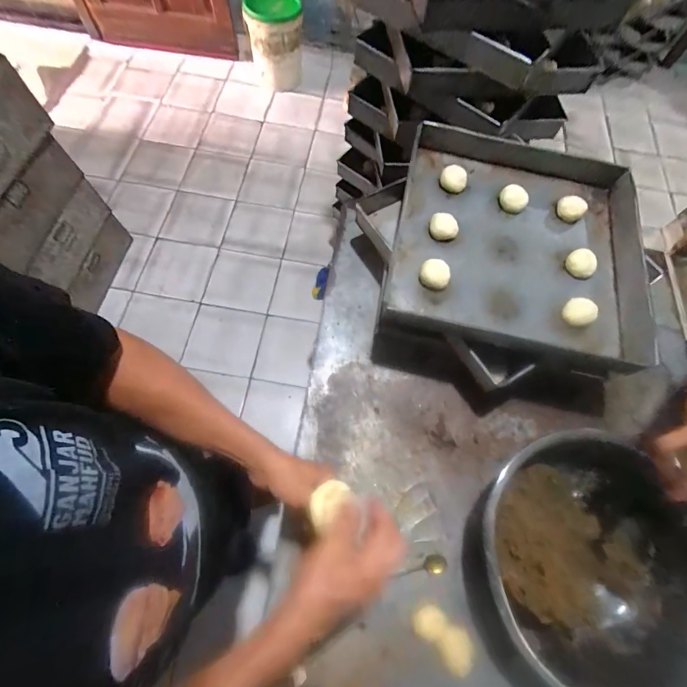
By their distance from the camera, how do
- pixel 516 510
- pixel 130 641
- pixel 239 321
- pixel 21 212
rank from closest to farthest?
1. pixel 130 641
2. pixel 516 510
3. pixel 21 212
4. pixel 239 321

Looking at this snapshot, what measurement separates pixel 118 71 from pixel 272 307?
1.687m

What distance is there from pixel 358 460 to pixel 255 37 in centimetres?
234.3

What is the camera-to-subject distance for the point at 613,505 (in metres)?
0.596

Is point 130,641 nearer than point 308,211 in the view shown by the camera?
Yes

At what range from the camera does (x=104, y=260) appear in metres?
1.626

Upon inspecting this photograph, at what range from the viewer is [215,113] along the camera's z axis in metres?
2.004

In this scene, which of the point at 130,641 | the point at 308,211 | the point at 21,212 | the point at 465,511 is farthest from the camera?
the point at 308,211

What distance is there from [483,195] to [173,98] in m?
2.446

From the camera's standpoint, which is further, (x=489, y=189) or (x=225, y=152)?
(x=225, y=152)

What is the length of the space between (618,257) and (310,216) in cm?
142.6

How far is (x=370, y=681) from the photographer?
1.708 ft

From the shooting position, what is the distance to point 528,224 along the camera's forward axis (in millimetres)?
725

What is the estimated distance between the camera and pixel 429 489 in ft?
2.086

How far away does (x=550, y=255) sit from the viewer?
70.2 centimetres

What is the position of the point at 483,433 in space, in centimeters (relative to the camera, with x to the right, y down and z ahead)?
(27.6, 17.7, 68.0)

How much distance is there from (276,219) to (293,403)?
0.969 meters

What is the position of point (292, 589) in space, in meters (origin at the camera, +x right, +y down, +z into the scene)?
(-0.052, 0.248, 0.348)

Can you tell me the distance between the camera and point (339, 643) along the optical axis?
538 millimetres

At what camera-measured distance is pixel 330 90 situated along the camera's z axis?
216.1 cm

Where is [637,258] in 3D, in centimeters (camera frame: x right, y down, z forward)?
(55.6, -16.1, 65.3)

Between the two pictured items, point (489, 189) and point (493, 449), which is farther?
point (489, 189)

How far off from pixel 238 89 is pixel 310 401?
7.016 feet
